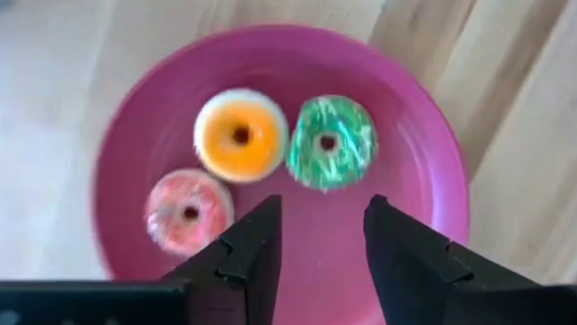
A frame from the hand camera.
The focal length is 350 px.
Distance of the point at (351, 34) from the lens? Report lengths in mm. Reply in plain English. About 186 mm.
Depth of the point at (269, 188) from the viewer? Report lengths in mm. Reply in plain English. Approximately 202 mm.
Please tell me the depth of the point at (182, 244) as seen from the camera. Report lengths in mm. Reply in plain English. Its depth is about 194 mm.
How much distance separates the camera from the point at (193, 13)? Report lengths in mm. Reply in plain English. I'd estimate 189 mm.
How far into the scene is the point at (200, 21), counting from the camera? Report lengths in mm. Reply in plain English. It's roughly 190 mm from the lens.
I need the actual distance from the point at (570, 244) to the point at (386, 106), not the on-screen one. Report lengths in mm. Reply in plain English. Estimated: 145 mm.
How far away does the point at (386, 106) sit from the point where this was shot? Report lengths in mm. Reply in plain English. Depth: 181 mm.
